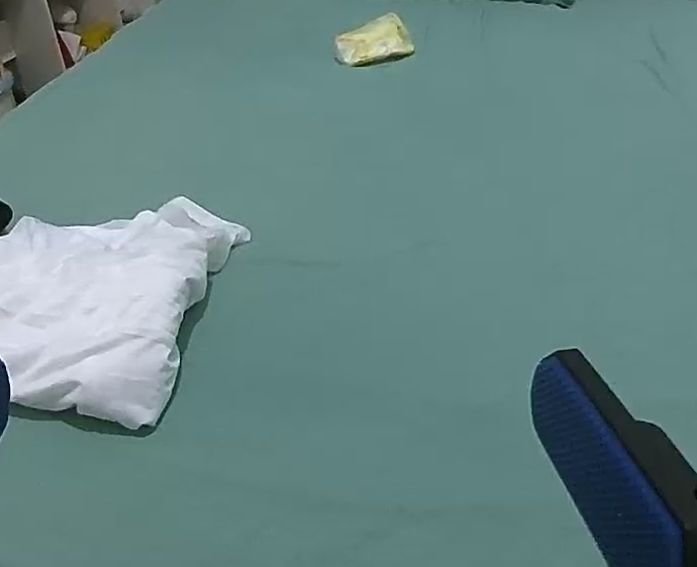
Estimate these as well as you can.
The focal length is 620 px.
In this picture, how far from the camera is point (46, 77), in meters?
Approximately 1.83 m.

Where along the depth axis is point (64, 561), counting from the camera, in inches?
Approximately 14 in.

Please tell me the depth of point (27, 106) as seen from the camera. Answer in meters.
Approximately 0.93 m.

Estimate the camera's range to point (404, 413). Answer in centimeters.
Approximately 43 cm.

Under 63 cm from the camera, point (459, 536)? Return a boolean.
True

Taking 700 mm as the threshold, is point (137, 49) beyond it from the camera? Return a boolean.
True

